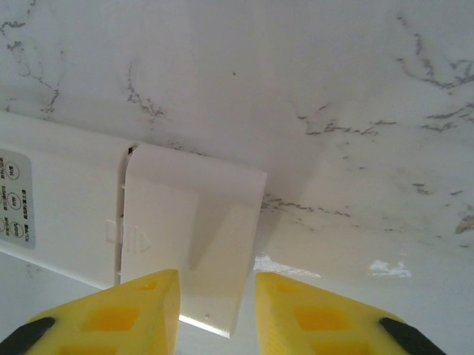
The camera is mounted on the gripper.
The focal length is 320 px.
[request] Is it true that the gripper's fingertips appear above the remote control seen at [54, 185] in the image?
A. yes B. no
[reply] B
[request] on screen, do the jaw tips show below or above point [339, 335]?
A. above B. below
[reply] A
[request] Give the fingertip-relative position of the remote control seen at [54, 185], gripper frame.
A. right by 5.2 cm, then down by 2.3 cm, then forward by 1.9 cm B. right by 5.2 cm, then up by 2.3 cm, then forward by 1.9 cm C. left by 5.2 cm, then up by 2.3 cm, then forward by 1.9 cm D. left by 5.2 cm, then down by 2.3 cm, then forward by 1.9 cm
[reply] C
